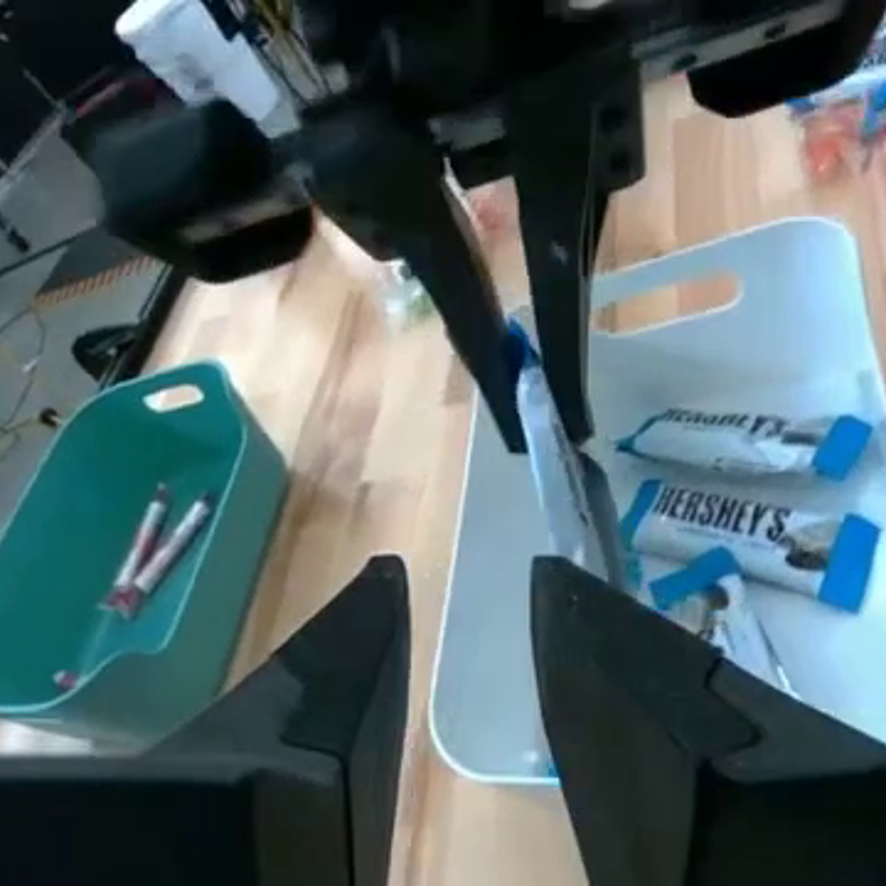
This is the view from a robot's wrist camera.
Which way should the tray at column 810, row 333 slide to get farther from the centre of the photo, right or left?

Right.

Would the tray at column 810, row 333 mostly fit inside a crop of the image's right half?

Yes.

